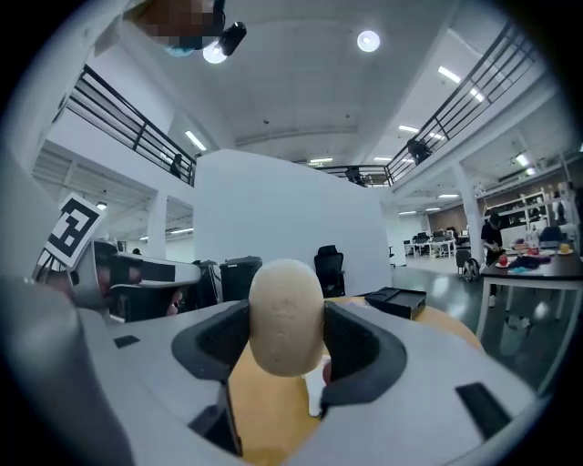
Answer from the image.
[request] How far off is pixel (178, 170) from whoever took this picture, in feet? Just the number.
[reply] 7.4
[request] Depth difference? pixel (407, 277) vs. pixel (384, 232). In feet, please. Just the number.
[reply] 1.4
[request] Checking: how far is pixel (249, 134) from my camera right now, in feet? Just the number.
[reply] 14.6
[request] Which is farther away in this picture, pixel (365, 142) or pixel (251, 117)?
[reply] pixel (365, 142)
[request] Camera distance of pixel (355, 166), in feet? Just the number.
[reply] 12.9
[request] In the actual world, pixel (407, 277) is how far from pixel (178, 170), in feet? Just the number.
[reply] 19.0
